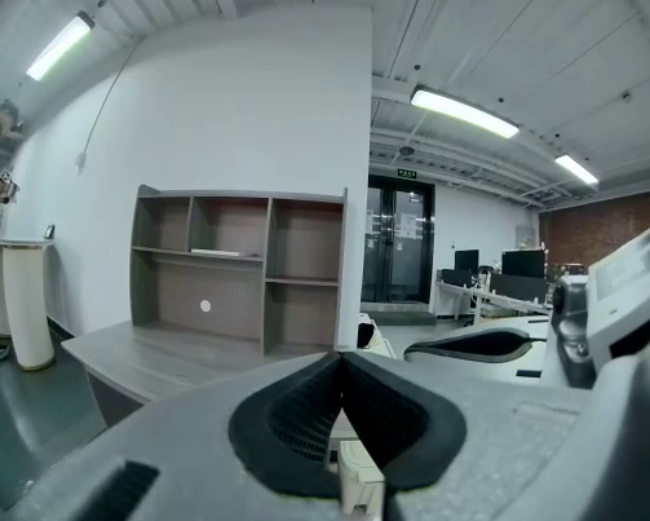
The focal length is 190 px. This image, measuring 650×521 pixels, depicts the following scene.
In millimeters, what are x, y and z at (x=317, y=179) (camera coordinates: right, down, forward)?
(-34, -332, 760)

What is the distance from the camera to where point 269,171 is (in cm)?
75.6

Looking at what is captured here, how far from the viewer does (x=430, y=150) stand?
7.643 feet

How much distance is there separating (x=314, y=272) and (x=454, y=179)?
12.286ft

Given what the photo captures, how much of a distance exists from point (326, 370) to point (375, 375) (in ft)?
0.088

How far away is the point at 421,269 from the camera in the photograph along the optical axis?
3548mm

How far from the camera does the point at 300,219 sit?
75.8 cm

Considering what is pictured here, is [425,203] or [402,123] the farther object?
[425,203]

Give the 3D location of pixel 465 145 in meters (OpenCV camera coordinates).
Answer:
(2.112, -1.763, 2.261)

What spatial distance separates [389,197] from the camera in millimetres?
3514

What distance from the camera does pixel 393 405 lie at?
0.201 ft

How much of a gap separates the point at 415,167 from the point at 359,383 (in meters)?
3.882

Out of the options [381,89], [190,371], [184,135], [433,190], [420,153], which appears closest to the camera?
[190,371]

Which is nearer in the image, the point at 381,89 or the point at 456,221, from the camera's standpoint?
the point at 381,89

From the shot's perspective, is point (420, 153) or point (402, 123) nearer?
point (402, 123)

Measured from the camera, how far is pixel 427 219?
3.513 metres

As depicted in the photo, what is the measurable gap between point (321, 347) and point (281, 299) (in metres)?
0.249

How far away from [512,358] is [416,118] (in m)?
2.839

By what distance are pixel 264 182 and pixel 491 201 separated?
491.6cm

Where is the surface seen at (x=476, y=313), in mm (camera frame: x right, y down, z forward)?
(2125, 768, 2255)

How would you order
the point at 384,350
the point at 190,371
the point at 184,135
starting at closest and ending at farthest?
the point at 190,371 → the point at 184,135 → the point at 384,350

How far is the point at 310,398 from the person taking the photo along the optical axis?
2.98 inches

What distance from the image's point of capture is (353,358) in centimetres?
9.8
